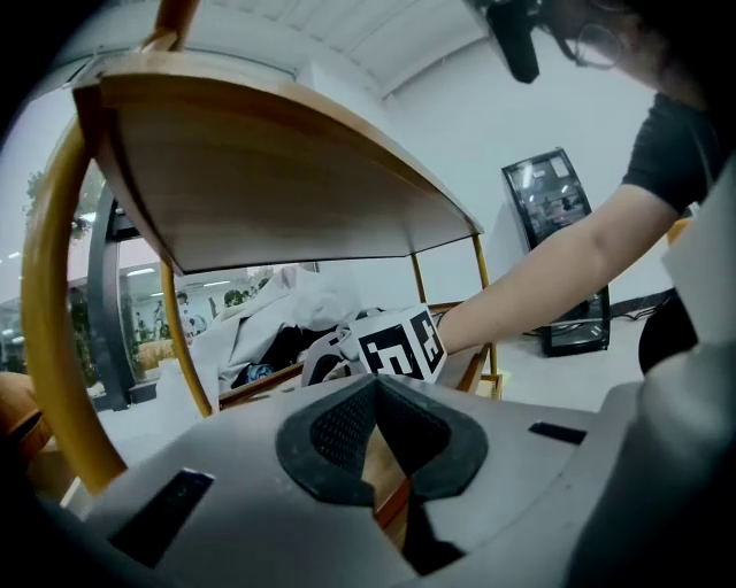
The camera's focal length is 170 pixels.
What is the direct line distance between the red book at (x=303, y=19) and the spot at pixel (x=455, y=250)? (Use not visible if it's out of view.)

not visible

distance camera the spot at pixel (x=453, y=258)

1215 mm

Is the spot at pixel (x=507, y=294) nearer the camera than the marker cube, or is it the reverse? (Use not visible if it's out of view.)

the marker cube

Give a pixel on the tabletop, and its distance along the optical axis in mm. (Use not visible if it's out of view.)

(x=266, y=173), 79 mm

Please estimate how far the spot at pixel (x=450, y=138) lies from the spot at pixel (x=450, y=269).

1118 mm

